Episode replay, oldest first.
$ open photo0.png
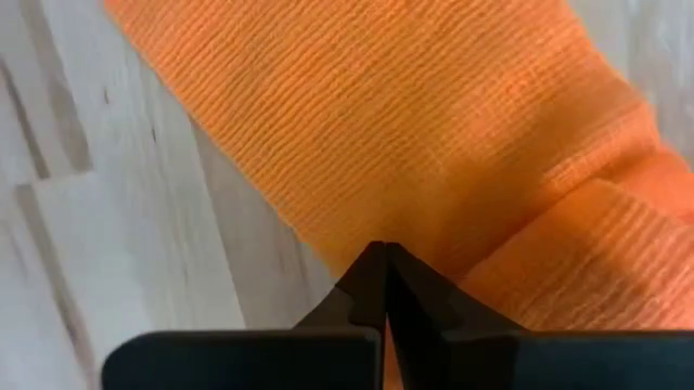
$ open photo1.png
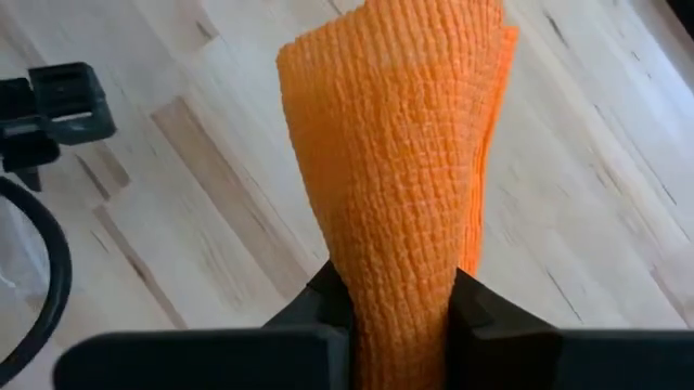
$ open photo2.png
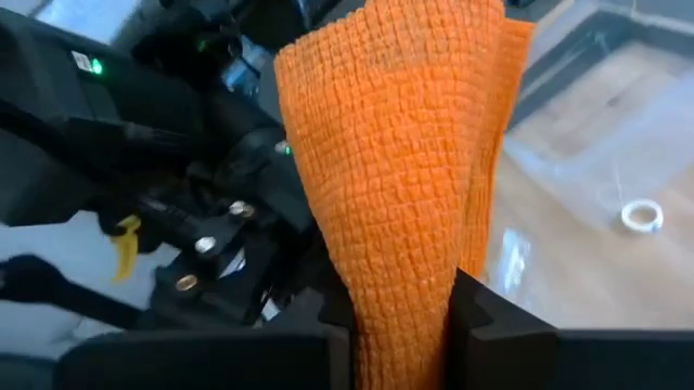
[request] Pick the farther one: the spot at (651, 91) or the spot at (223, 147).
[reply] The spot at (651, 91).
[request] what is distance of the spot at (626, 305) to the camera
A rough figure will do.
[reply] 35 centimeters.
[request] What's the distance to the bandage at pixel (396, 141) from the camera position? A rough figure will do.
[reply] 7 centimeters.
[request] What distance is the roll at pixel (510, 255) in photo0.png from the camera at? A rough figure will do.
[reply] 10 centimeters.
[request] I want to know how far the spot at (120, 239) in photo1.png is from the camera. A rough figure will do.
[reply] 29 centimeters.
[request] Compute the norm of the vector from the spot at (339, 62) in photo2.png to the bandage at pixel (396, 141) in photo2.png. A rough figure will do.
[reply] 2 centimeters.
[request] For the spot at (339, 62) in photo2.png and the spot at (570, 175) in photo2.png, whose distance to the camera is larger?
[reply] The spot at (570, 175) in photo2.png.
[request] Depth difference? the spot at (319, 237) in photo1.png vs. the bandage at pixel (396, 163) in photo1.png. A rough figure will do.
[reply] 22 centimeters.
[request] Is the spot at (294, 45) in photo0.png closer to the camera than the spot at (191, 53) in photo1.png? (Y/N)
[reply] Y.
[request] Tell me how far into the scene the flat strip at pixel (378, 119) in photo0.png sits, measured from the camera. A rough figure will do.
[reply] 11 centimeters.
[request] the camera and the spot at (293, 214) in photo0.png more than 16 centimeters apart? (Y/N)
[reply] N.
